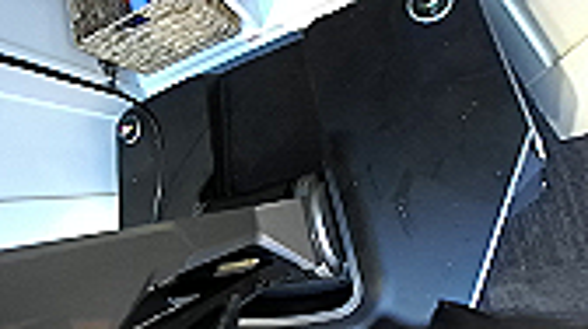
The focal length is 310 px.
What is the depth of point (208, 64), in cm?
76.9
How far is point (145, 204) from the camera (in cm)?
54.7
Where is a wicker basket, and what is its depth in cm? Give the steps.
Pixel: (141, 40)
Edges: (75, 36), (229, 36)
Span in pixels = 229 - 75 = 154 px
Actual span: about 33.5 cm
Distance = focal length * actual span / span in pixels = 310 * 33.5 / 154 = 67.4 cm
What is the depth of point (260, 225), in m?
0.259
